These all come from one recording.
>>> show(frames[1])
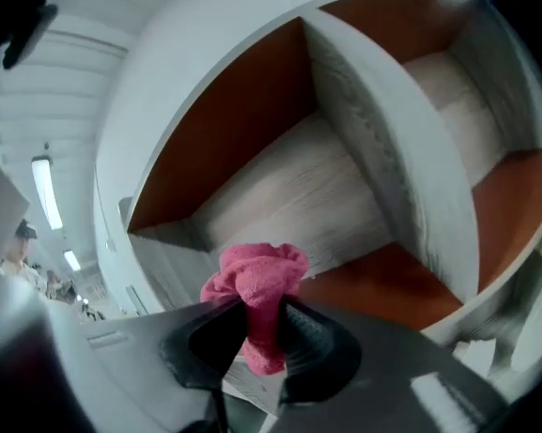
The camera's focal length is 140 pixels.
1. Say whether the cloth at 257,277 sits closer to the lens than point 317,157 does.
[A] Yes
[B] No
[A]
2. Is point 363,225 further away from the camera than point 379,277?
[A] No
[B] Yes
[B]
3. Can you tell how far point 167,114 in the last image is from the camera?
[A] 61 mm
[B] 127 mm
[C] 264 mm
[C]
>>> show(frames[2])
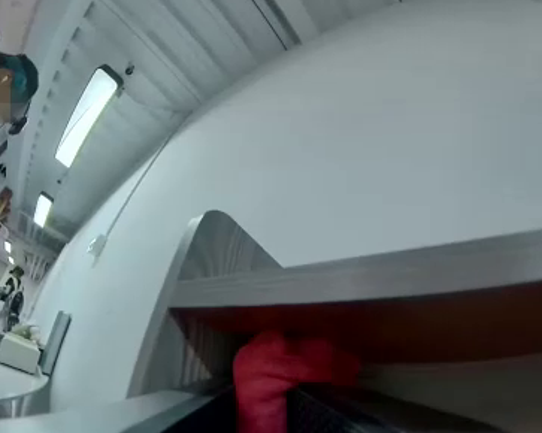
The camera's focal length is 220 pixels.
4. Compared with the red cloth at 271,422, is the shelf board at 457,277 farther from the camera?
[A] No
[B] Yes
[A]
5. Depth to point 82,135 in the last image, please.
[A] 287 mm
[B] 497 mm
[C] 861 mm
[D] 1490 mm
[D]
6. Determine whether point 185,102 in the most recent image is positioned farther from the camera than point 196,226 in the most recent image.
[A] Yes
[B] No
[A]
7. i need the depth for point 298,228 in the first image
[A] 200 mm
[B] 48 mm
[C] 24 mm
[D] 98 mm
[A]
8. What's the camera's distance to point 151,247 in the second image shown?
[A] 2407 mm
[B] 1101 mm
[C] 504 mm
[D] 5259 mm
[C]
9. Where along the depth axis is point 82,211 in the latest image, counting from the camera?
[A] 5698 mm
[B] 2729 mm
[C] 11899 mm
[B]
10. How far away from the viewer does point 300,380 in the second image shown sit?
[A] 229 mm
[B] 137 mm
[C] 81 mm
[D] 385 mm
[C]
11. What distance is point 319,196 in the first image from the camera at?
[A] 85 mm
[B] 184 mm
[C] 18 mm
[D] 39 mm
[B]
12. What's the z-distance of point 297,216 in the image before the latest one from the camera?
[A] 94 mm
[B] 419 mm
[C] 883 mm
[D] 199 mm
[D]
